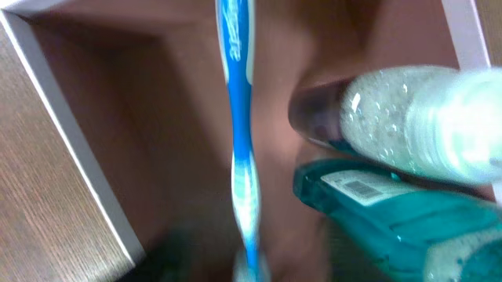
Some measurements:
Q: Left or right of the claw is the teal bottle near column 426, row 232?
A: right
